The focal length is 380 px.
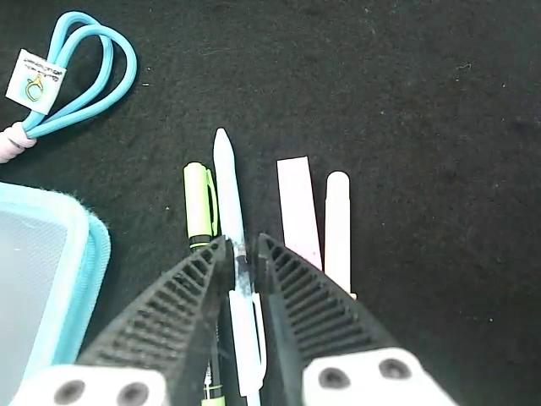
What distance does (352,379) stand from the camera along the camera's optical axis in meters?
0.076

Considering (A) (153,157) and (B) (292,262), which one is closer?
(B) (292,262)

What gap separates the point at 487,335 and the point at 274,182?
0.125 meters

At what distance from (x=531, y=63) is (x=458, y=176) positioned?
0.269 feet

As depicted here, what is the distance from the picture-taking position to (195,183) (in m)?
0.202

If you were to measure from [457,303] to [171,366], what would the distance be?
0.148 metres

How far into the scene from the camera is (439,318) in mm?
180

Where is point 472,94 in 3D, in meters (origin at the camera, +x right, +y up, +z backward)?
(0.114, 0.057, -0.213)

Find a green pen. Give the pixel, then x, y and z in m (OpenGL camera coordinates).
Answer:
[199, 204], at (-0.034, -0.003, -0.199)

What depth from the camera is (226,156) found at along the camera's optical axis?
0.676 feet

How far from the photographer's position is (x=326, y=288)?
4.17 inches

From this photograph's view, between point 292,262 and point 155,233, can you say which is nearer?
point 292,262

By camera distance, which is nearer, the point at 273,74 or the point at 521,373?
the point at 521,373

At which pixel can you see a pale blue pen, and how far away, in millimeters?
(229,181), 200 millimeters

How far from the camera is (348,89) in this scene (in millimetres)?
223

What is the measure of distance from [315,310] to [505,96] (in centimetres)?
18.3

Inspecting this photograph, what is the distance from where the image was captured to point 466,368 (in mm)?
172

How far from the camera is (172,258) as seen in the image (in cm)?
20.3

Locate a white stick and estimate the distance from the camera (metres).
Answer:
(337,224), 0.195 metres

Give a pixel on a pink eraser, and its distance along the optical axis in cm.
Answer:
[297,207], 19.6 cm

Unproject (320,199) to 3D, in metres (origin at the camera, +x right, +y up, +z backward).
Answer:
(0.030, -0.001, -0.204)
